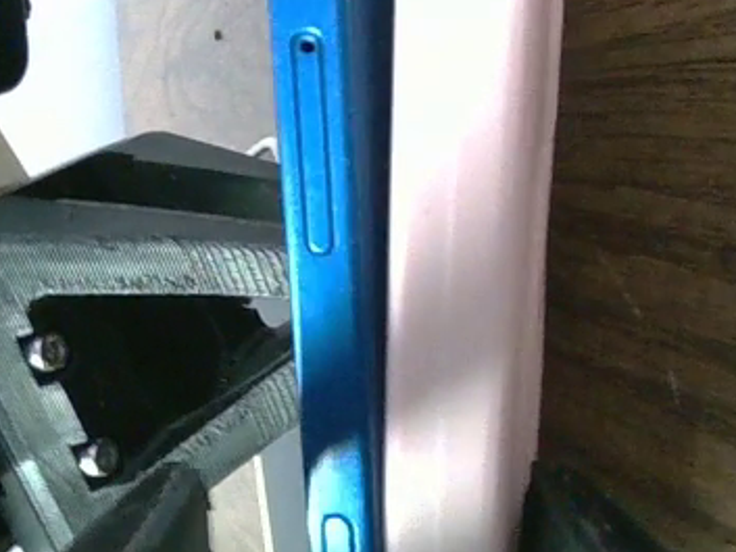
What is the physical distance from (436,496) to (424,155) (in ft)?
0.116

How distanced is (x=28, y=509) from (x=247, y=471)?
23.6cm

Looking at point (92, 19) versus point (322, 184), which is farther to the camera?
point (92, 19)

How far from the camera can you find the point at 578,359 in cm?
13.6

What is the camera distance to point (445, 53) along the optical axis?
0.072m

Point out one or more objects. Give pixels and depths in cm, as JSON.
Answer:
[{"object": "blue phone", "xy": [328, 242], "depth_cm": 7.9}, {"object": "pink phone case", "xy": [470, 242], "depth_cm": 7.6}]

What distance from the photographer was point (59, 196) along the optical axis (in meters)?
0.157

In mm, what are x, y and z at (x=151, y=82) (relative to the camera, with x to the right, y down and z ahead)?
(-141, -126, 518)

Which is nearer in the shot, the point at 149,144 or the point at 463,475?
the point at 463,475

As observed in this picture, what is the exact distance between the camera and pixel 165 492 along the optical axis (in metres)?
0.083

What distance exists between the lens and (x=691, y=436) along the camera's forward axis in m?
0.114

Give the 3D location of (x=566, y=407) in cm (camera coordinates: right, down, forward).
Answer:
(3.4, 2.2, 14.1)

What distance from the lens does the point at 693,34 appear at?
104 millimetres

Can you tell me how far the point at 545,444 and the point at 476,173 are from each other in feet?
0.285

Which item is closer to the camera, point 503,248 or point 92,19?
point 503,248

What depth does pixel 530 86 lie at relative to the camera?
72 mm

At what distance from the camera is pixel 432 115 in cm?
7.3
